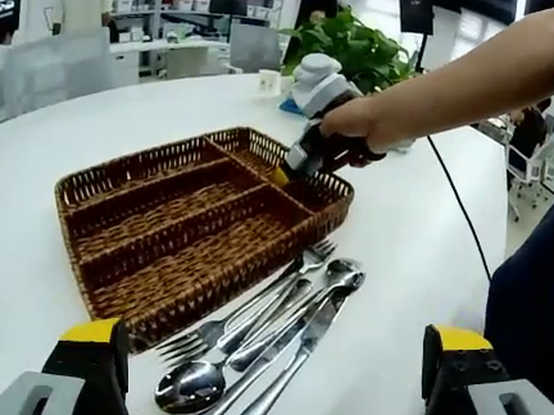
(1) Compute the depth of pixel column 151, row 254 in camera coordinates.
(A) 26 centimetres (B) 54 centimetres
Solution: A
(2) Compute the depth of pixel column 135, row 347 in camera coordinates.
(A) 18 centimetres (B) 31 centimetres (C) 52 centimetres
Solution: A
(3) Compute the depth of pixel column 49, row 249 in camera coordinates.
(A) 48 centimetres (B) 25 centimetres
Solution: B
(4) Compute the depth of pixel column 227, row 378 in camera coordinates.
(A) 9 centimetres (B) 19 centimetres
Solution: B
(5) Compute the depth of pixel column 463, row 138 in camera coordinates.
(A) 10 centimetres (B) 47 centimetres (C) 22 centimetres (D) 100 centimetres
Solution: D
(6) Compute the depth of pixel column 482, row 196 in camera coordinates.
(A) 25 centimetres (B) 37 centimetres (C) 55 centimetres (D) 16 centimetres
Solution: C
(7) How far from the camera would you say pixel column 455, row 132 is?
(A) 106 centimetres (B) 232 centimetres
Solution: A
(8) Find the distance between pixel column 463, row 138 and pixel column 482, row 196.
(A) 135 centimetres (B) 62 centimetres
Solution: B
